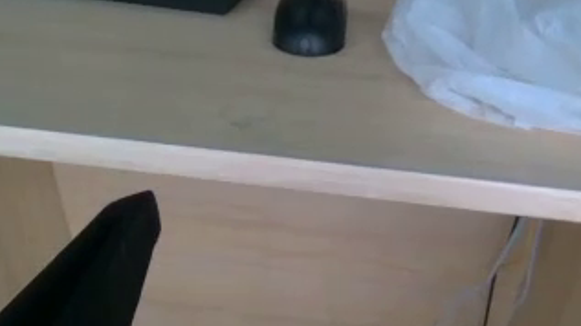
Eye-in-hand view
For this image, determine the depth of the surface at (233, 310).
about 101.1 cm
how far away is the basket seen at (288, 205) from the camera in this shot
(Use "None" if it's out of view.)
None
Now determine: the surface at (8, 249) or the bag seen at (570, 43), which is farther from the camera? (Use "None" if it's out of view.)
the surface at (8, 249)
